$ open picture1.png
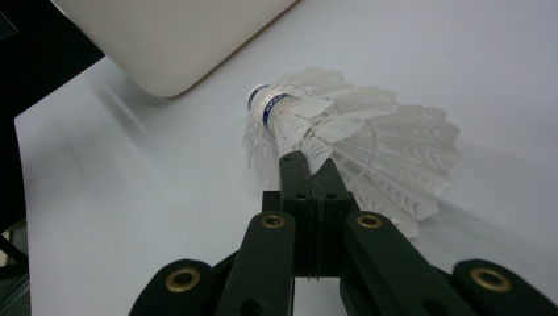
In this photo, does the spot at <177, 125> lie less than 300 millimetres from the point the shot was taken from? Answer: Yes
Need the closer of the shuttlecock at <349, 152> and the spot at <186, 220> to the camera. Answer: The shuttlecock at <349, 152>
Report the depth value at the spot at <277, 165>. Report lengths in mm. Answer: 160 millimetres
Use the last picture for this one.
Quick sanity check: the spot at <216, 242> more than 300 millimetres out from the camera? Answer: No
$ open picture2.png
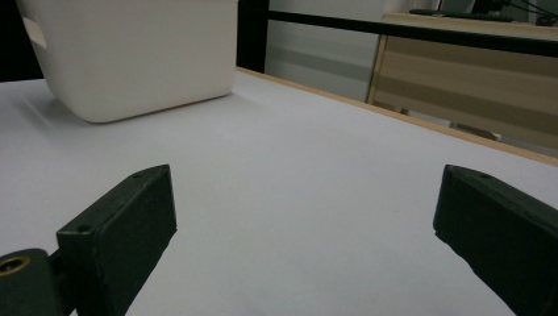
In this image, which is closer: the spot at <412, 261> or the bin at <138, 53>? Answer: The spot at <412, 261>
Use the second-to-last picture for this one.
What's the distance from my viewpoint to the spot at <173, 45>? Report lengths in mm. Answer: 233 millimetres
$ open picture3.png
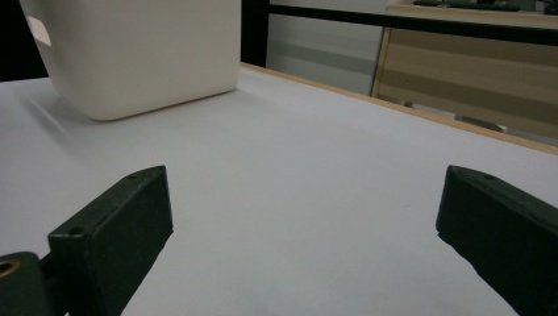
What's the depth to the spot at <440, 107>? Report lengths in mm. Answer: 1360 millimetres
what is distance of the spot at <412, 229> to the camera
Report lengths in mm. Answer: 218 millimetres
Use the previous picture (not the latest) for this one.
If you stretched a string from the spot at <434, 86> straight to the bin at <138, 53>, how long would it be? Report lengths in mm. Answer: 1350 millimetres
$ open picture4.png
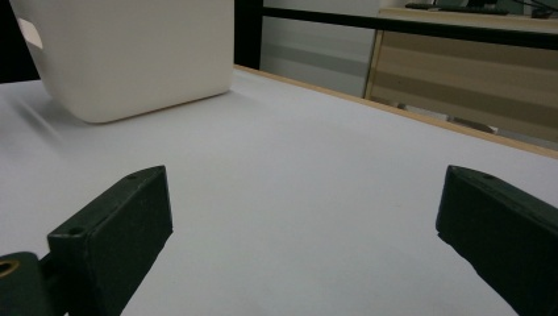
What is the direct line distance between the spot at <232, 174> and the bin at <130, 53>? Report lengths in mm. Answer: 200 millimetres
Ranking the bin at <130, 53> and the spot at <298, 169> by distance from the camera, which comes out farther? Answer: The bin at <130, 53>
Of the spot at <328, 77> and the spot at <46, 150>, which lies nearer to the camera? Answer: The spot at <46, 150>
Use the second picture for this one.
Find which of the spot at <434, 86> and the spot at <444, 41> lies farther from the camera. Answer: The spot at <434, 86>
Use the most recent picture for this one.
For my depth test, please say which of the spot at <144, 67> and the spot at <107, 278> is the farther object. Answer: The spot at <144, 67>
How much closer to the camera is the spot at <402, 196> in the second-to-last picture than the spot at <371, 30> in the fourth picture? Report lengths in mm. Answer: 1136 millimetres
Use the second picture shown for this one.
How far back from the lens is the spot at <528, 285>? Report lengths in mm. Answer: 66 millimetres
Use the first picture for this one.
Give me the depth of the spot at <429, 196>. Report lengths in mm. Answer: 102 millimetres
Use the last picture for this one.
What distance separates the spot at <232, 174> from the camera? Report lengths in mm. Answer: 277 millimetres
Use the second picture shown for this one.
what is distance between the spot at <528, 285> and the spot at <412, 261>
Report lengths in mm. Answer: 142 millimetres
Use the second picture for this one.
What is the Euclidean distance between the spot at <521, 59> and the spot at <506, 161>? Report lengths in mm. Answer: 1075 millimetres
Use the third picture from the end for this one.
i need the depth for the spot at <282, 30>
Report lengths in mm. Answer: 1757 millimetres
